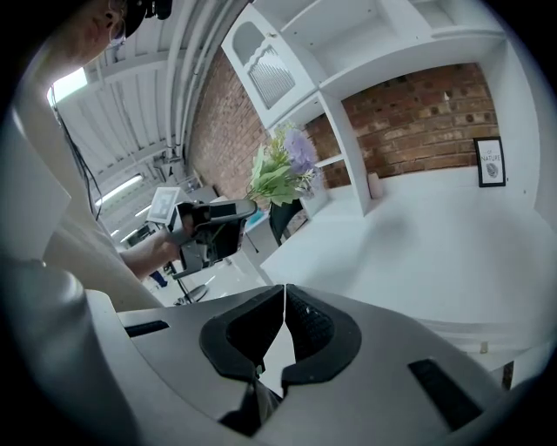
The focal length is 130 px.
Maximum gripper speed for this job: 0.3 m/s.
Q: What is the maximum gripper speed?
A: 0.3 m/s
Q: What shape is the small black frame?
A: Rectangular
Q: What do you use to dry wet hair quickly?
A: A hair dryer
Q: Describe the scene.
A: A white desk with shelves above it stands in front of a brick wall, in a room with a white ceiling with pipes and lights. On the left, a person holds a dark gripper device near a bunch of purple flowers with green leaves. Another gripper with black fingers is at the bottom of the view.
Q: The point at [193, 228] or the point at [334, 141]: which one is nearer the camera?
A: The point at [193, 228]
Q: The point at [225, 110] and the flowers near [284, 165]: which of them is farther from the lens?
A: The point at [225, 110]
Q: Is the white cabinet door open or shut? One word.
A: Shut
